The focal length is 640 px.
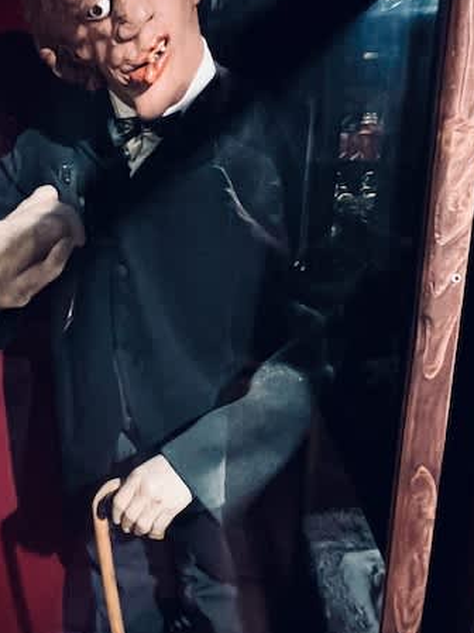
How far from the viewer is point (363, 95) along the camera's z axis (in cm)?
126

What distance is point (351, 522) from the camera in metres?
1.84

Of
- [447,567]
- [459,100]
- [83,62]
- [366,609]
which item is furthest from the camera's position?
[366,609]

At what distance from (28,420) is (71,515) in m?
0.34

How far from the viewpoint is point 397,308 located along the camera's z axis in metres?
1.15

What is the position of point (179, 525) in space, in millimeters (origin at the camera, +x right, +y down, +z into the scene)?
(-160, 534, 1670)

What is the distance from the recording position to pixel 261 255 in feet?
4.68

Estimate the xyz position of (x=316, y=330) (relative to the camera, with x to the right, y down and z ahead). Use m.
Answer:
(0.15, 0.03, 1.43)

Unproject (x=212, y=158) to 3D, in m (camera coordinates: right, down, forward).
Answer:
(-0.06, -0.34, 1.38)

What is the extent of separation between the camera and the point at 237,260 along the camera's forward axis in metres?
1.44

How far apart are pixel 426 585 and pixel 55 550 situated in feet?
4.41

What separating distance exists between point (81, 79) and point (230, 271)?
0.53 m

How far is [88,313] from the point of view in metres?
1.55

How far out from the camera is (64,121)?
146 cm

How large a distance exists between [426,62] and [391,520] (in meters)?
0.68

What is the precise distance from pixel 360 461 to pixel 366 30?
818mm

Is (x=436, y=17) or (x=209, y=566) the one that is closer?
(x=436, y=17)

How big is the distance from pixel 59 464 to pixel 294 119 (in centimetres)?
123

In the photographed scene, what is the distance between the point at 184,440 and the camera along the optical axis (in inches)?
58.3

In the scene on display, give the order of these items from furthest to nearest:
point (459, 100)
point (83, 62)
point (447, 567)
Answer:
1. point (83, 62)
2. point (447, 567)
3. point (459, 100)

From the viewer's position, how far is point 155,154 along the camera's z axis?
55.1 inches

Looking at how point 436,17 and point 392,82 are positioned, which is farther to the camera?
point 392,82

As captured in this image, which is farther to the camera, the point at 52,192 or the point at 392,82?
the point at 52,192
